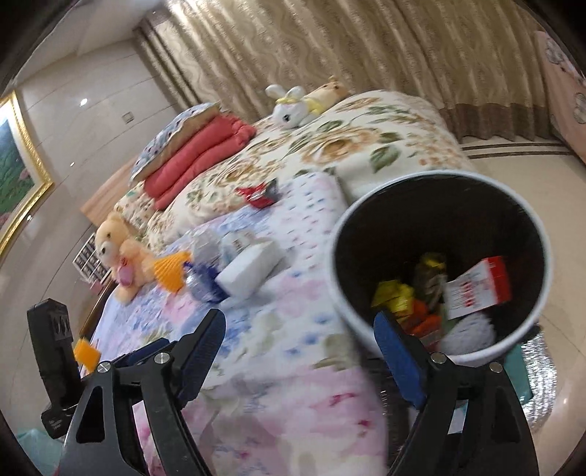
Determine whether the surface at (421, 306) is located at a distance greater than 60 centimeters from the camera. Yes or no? no
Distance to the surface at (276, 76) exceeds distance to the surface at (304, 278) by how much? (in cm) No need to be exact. around 94 centimeters
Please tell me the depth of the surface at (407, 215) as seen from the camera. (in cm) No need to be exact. around 24 centimeters
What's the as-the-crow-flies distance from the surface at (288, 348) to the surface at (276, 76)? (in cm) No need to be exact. around 161 centimeters
